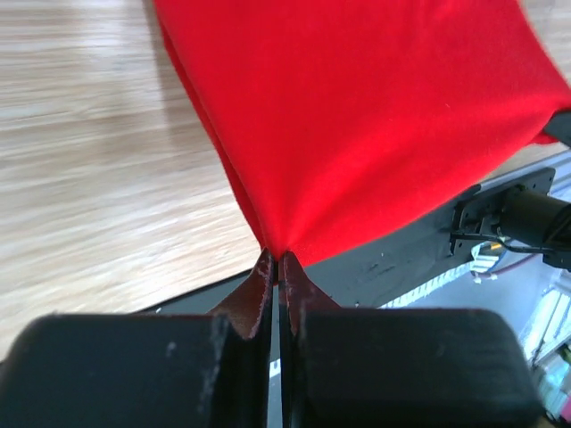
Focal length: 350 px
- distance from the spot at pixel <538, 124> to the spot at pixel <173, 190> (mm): 240
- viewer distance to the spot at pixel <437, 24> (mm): 231
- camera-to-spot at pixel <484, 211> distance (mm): 410
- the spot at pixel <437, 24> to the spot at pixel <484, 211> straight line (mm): 254
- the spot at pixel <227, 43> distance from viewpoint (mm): 187
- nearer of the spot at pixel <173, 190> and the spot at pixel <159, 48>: spot at pixel <159, 48>
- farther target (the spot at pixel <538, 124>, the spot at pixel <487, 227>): spot at pixel <487, 227>
